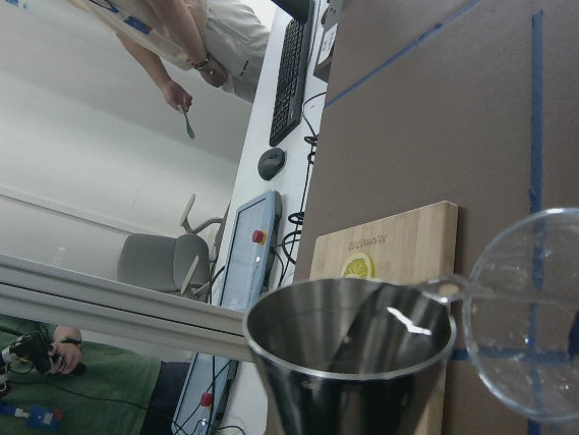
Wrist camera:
Input: Say whether the point at (x=293, y=116) sits closer to the lens than the point at (x=506, y=166) does. Return a boolean.
Output: False
Input: Say whether the point at (x=431, y=188) sits closer to the lens than the point at (x=304, y=274) does. Return a boolean.
Output: True
Input: Say whether the point at (x=287, y=83) sits closer to the lens than the point at (x=422, y=425) does. Return a boolean.
Output: False
Input: From this vantage point, how far off is the point at (x=241, y=386)? In centimetres, please.
Output: 99.2 centimeters.
Input: Between the point at (x=431, y=188) and the point at (x=422, y=425), how far is it? In centimetres, please.
Output: 23.4 centimeters.
Input: Measure how far the point at (x=287, y=83) and the point at (x=293, y=116) are from each other. In centimetres, please.
Output: 15.3 centimeters.
